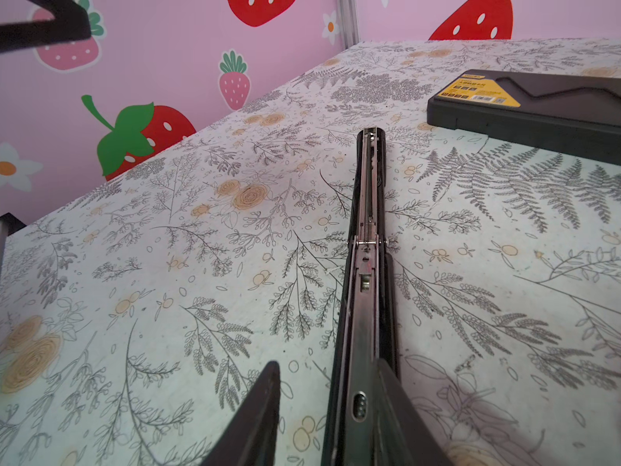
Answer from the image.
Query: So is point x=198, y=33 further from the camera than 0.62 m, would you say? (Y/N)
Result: N
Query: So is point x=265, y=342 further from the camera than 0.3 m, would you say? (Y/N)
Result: N
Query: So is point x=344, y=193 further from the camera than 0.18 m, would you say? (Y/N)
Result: Y
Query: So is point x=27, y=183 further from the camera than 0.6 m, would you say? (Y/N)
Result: N
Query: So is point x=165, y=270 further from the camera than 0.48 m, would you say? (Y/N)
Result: N
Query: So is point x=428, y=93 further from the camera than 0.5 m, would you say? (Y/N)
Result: N
